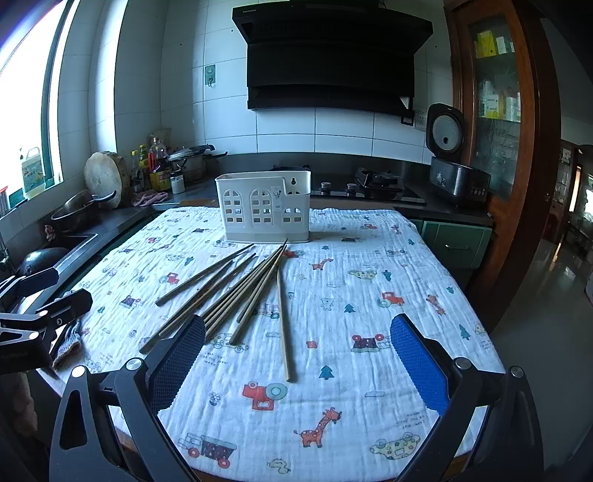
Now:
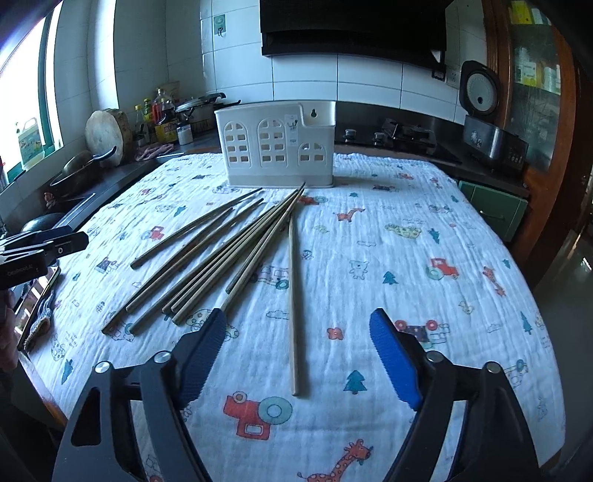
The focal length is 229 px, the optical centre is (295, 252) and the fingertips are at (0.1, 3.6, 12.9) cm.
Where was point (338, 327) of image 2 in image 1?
[313, 340]
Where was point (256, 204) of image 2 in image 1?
[250, 257]
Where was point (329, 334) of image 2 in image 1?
[308, 345]
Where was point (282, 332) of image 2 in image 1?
[277, 344]
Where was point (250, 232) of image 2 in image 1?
[249, 280]
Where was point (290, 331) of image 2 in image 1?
[282, 344]
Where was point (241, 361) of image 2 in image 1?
[251, 364]
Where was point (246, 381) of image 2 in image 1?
[256, 375]
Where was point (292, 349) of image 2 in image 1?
[284, 354]
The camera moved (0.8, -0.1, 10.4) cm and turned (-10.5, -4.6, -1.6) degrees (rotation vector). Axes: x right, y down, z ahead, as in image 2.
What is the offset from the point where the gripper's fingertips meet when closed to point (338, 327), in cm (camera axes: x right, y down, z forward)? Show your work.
Match in image 1: (313, 340)
Lens distortion: too large to triangulate
Estimated depth: about 17.5 cm
Right of the camera: about 3.4 cm
Down from the camera: about 6.0 cm
From the fingertips = (right, down, depth) - fingertips = (3.4, 6.0, 17.5) - (0.1, 3.6, 12.9) = (3.3, 2.4, 4.6) cm
Between the fingers? no
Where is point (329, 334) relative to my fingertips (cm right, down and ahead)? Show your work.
Match in image 1: (308, 345)
Lens distortion: too large to triangulate
Estimated depth: about 17.0 cm
Right of the camera: about 2.7 cm
Down from the camera: about 6.4 cm
From the fingertips = (right, down, depth) - fingertips = (2.7, 6.4, 17.0) - (0.1, 3.6, 12.9) = (2.6, 2.8, 4.1) cm
Between the fingers? no
